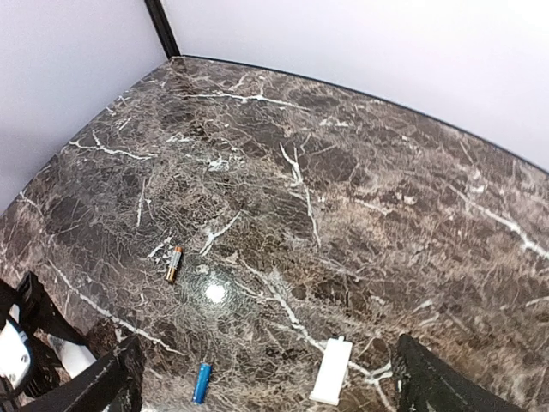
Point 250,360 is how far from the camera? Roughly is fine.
~0.26 metres

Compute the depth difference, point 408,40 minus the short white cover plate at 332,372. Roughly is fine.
~0.12 metres

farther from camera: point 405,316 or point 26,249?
point 26,249

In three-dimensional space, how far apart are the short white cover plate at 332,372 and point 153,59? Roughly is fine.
~0.81 metres

